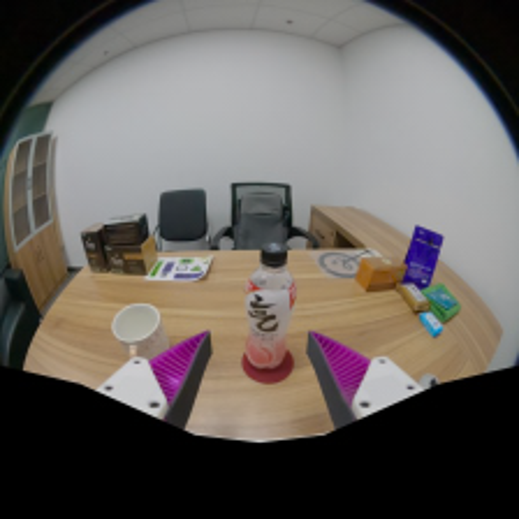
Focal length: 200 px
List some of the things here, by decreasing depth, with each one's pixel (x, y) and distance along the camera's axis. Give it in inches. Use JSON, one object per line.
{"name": "black office chair", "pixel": [181, 216], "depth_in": 55.0}
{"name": "wooden cabinet", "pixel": [320, 225], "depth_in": 51.3}
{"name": "black office chair", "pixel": [260, 212], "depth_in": 49.3}
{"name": "black and brown box", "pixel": [135, 260], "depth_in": 20.1}
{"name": "orange cardboard box", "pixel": [376, 274], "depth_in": 19.0}
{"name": "purple snack bag", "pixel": [425, 244], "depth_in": 18.5}
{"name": "black and brown box", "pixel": [119, 230], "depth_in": 18.4}
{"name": "black and brown box", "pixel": [93, 237], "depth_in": 18.3}
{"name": "white mug", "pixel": [140, 332], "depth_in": 12.2}
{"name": "dark red coaster", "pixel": [267, 376], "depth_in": 11.4}
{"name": "plastic drink bottle", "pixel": [272, 290], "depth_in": 9.0}

